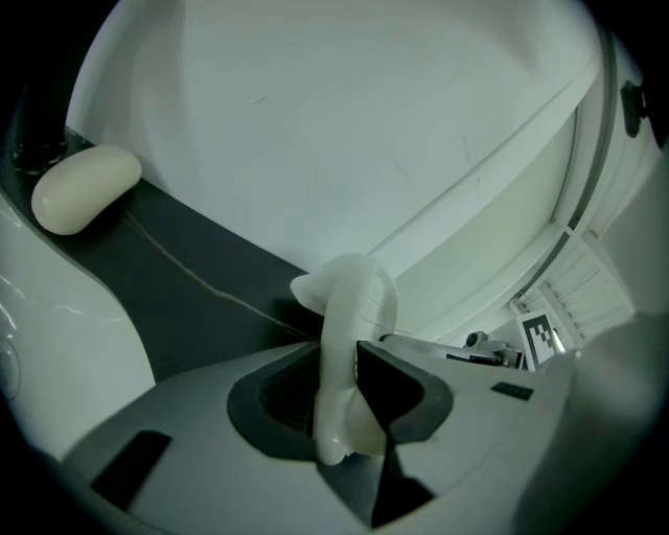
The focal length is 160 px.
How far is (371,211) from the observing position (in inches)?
6.73

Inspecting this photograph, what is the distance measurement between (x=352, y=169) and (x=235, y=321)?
0.16m

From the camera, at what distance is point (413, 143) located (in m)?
0.12

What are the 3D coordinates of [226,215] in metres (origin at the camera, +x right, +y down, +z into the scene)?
(-0.105, -0.049, 0.130)

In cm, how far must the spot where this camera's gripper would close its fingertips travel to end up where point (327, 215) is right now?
12.0

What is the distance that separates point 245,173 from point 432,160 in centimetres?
18.9

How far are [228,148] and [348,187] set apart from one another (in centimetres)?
11.1

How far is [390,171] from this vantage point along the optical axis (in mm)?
142

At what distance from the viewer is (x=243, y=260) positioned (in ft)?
0.44

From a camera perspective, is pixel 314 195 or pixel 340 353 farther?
pixel 314 195

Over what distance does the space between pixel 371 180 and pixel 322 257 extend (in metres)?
0.11

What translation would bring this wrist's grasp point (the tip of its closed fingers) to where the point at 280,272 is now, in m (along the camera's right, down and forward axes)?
(-0.069, -0.047, 0.059)

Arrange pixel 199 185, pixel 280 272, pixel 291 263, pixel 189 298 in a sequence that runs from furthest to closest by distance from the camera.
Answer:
pixel 291 263 > pixel 280 272 > pixel 199 185 > pixel 189 298

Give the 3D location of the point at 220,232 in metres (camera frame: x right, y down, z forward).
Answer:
(-0.110, -0.032, 0.129)

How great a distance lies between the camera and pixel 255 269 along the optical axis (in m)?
0.14

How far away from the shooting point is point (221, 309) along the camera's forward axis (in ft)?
0.31

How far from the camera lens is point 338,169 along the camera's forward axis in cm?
13.0

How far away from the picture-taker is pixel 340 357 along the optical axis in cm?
9.4

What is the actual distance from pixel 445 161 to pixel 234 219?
239 millimetres

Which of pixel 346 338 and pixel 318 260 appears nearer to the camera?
pixel 346 338

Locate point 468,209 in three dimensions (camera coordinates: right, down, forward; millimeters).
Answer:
(214, -92, 201)

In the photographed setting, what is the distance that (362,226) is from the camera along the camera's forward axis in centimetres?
18.3

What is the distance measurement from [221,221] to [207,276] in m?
0.06

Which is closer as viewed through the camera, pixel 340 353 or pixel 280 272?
pixel 340 353

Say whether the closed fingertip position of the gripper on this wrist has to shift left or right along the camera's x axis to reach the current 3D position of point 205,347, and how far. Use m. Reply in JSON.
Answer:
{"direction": "left", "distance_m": 0.086}

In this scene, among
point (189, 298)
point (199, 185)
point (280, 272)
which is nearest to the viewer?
point (189, 298)

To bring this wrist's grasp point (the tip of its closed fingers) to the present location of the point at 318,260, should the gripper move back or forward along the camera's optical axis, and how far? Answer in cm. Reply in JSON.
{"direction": "forward", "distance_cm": 9.4}
